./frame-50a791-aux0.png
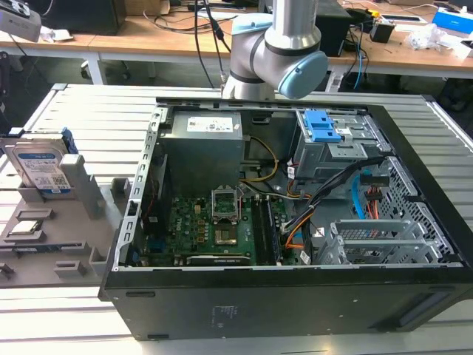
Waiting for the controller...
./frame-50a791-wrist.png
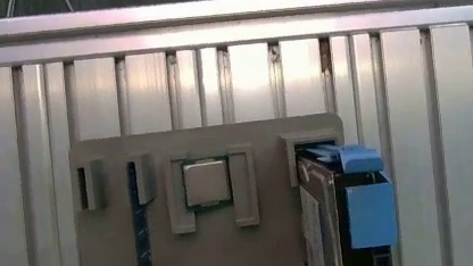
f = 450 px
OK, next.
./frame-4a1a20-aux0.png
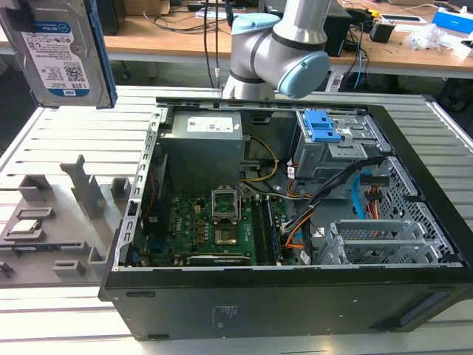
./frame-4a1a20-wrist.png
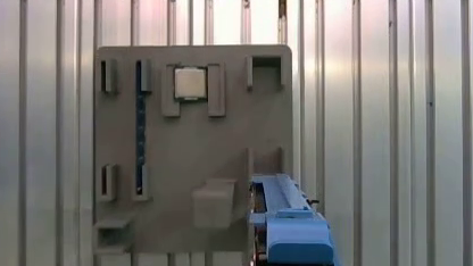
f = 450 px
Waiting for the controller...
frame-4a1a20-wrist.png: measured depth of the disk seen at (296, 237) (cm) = 13
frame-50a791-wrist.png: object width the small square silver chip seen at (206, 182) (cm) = 3
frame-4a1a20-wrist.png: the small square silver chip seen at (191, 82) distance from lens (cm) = 47
